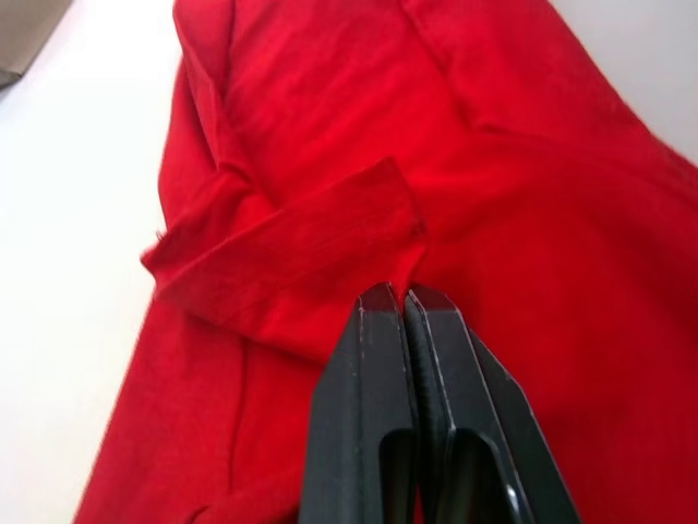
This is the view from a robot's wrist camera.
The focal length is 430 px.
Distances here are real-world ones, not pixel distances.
(1) Estimate the distance that separates the spot at (257, 337) and the spot at (421, 21).
Solution: 14.9 centimetres.
(2) Tell me if the spot at (321, 39) is farther away than the spot at (177, 364).
Solution: Yes.
(3) nearer the camera? the spot at (421, 21) or the spot at (238, 308)
Solution: The spot at (238, 308).
(4) What's the z-distance of the spot at (151, 318) from the camera?
Solution: 15.4 centimetres.
(5) How far off is the spot at (257, 337) from whoever took this picture?
Solution: 12.1 centimetres.
(6) Distance of the spot at (418, 212) from the lens?
Solution: 11.4 centimetres.
(7) dist the spot at (238, 308) to the spot at (177, 364)?
Solution: 3.2 centimetres.
(8) Measure how far the spot at (321, 39) and the spot at (418, 212) are from each other.
Solution: 12.8 centimetres.
